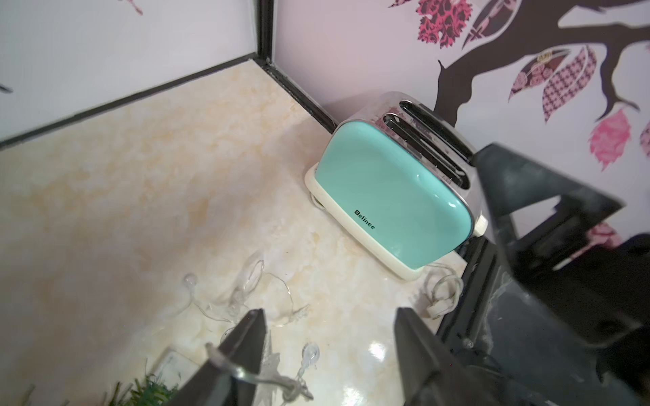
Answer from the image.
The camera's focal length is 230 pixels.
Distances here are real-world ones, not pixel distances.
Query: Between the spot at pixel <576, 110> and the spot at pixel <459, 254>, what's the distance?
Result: It comes to 30.0cm.
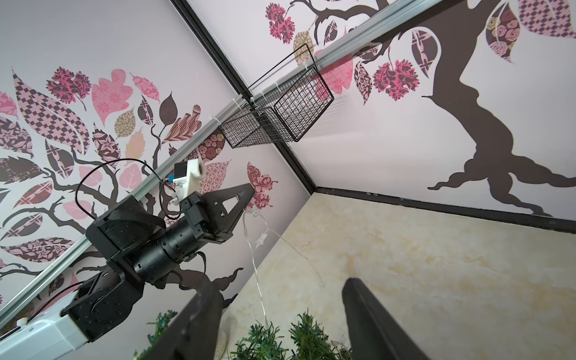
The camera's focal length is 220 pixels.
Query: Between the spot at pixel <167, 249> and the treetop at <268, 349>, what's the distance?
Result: It comes to 20.8cm.
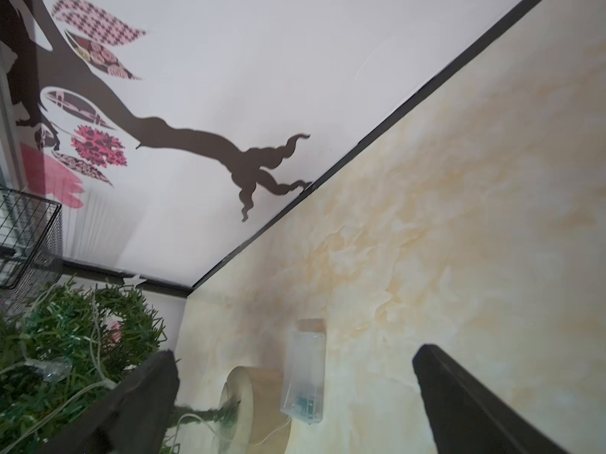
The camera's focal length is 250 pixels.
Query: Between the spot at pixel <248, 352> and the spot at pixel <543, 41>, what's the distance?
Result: It comes to 48.6cm.
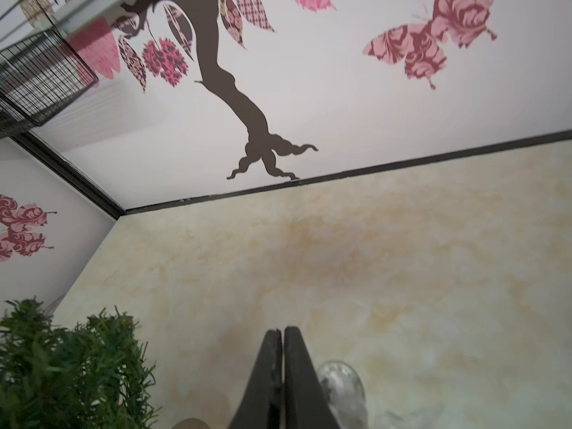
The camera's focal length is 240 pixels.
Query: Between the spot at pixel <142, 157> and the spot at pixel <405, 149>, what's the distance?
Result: It comes to 65.3cm.
